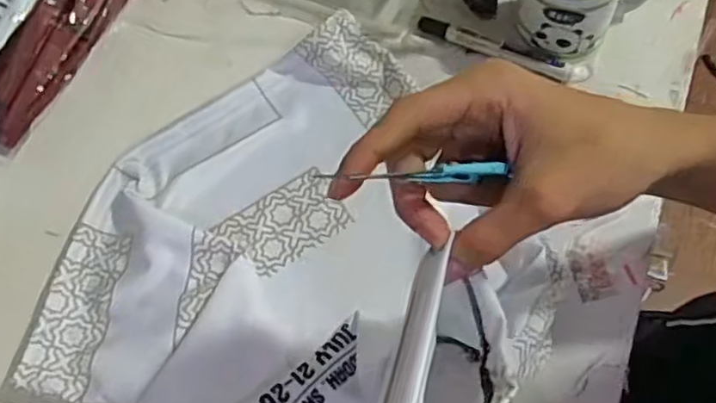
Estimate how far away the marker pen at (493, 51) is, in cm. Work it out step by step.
Edges: (417, 22), (571, 77)
Actual span across the view ≈ 14.3 cm
Span in the image = sqrt((571 - 417)^2 + (77 - 22)^2) = 164 px
Focal length ≈ 670 px
Distance = focal length * actual span / span in the image = 670 * 14.3 / 164 = 58.4 cm
